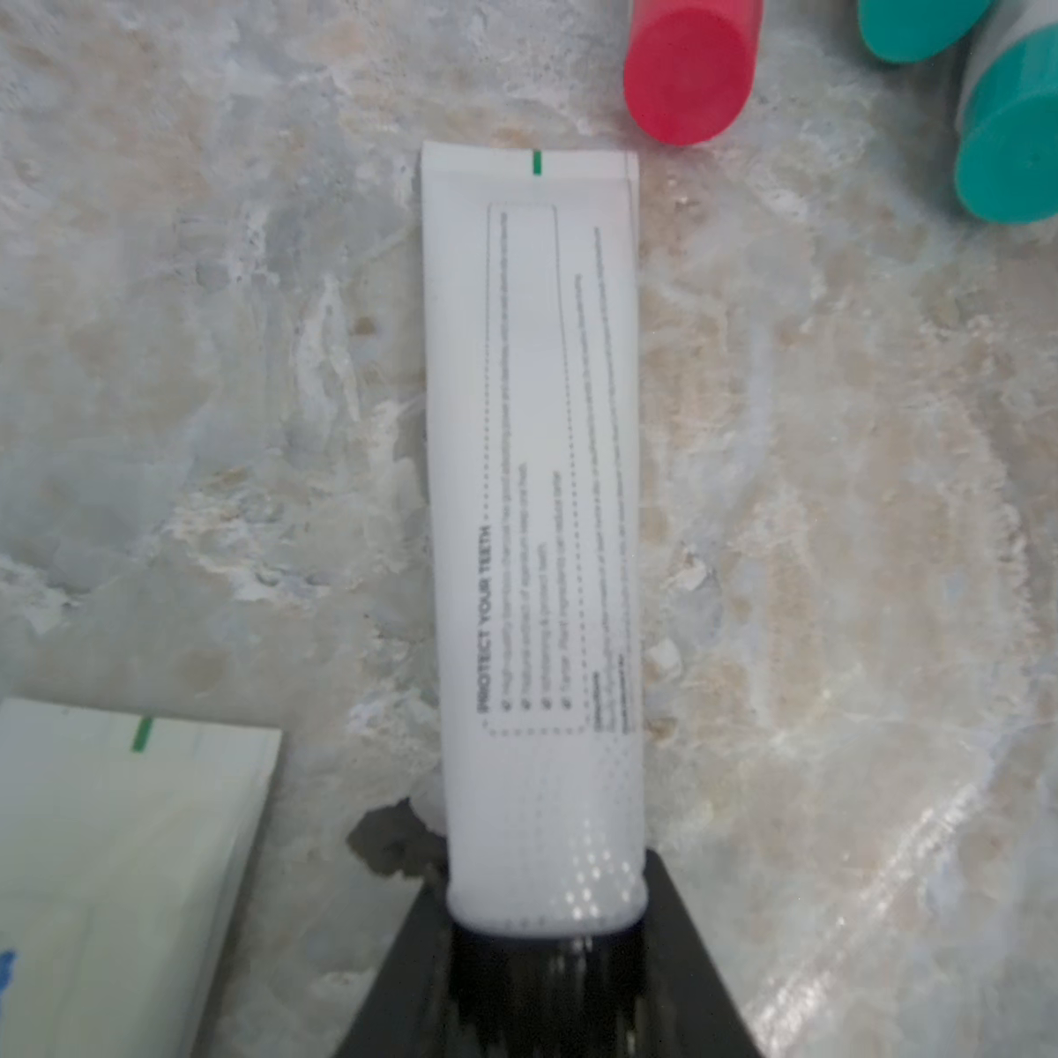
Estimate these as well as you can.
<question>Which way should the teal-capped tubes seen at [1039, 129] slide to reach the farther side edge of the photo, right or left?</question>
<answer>left</answer>
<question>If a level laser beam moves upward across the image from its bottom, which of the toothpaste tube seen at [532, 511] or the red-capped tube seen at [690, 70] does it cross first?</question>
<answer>the toothpaste tube</answer>
